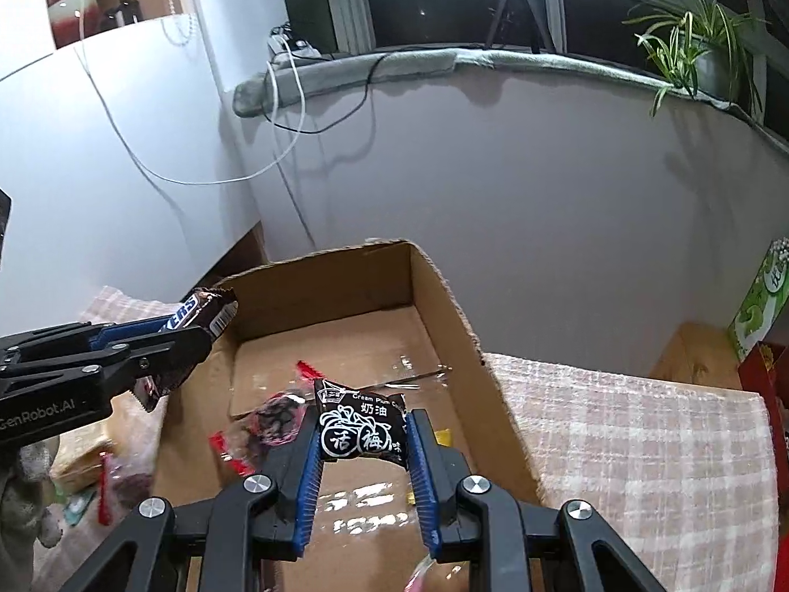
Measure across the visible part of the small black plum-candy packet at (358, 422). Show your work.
Real size ≈ 2.9 cm
Opposite edges: (318, 419), (405, 427)
Apparent size = sqrt((405 - 318)^2 + (427 - 419)^2) = 87 px
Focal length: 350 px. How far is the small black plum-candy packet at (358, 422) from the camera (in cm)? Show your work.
Distance = focal length * real size / apparent size = 350 * 2.9 / 87 = 11.7 cm
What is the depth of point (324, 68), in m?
0.449
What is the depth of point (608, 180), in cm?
40.5
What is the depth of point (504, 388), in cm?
21.7
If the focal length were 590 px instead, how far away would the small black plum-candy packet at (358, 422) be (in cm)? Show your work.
Distance = focal length * real size / apparent size = 590 * 2.9 / 87 = 19.7 cm
